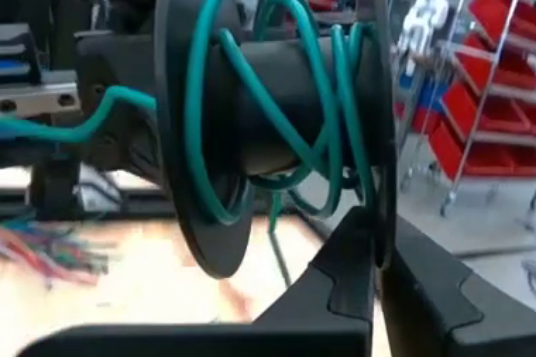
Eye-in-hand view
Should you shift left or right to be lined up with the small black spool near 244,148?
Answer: left
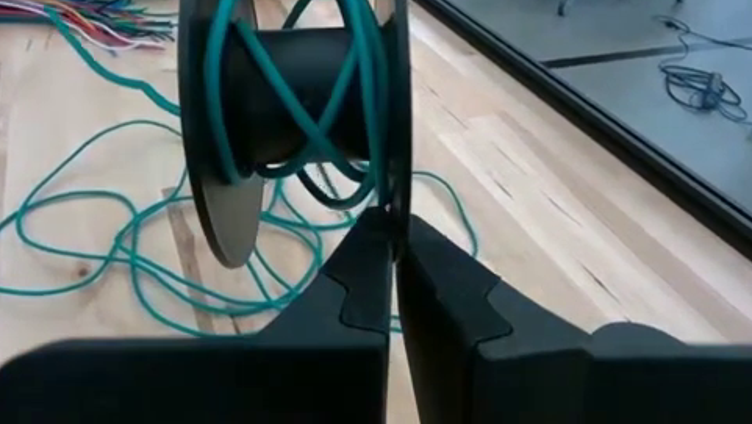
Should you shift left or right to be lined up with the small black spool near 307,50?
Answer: left
